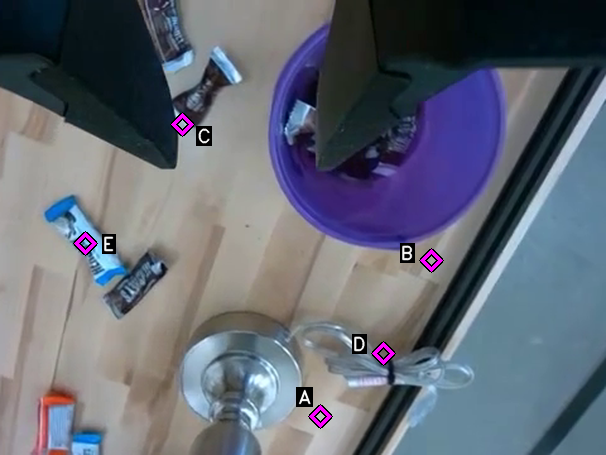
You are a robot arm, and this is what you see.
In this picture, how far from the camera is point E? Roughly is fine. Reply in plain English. Seen from the camera, point E lies at a depth of 15 inches.
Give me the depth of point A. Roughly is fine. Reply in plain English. The distance between the lens and point A is 18 inches.
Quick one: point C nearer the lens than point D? yes
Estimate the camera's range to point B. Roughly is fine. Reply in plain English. The depth of point B is 16 inches.
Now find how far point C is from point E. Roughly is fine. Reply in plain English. The segment joining point E and point C has a length of 6 inches.
